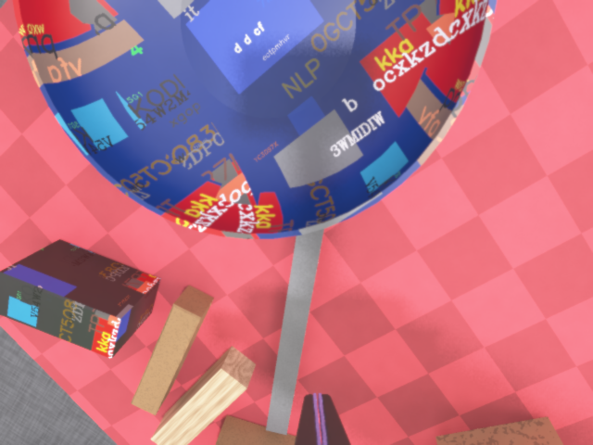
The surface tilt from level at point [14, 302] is 0°.
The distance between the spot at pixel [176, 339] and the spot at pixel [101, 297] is 4.0cm.
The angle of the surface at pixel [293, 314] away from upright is 90°.
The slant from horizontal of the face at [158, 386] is 0°.
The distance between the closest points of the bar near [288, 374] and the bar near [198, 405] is 1.1cm.
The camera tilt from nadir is 21°.
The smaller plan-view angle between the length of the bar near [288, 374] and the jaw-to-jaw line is 82°.
